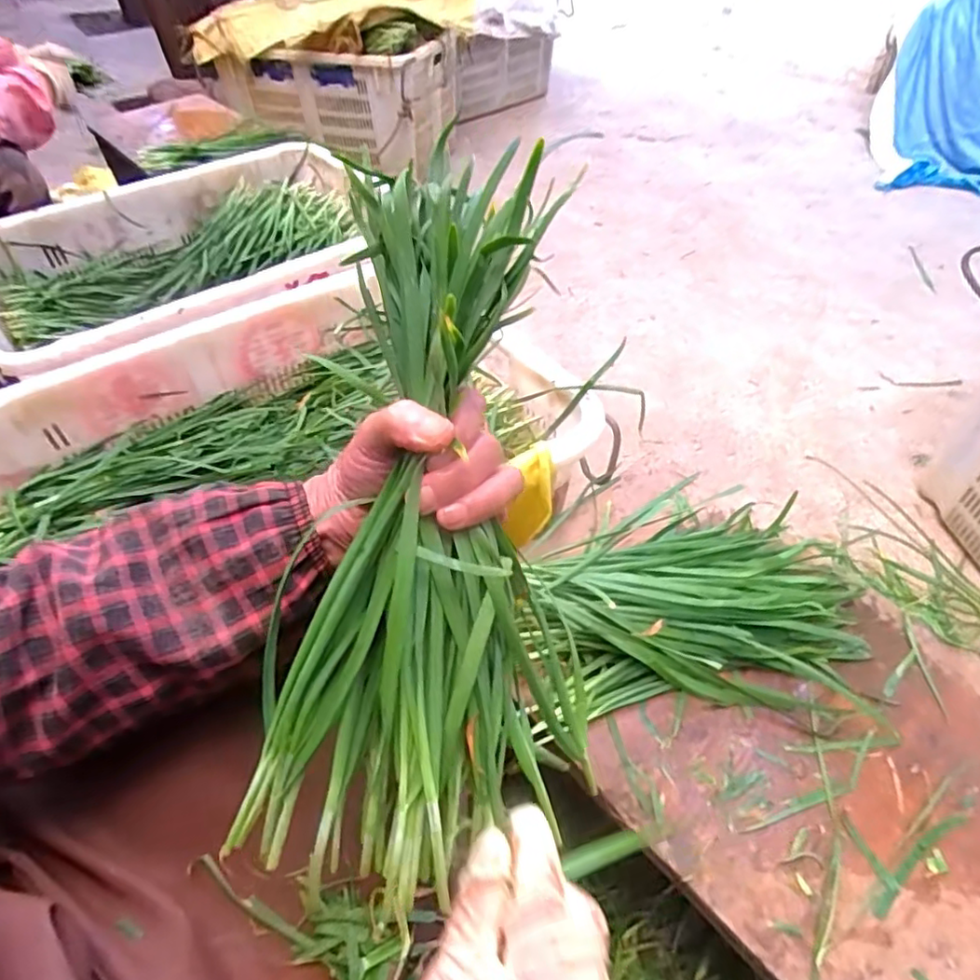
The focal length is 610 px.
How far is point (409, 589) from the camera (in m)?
0.281
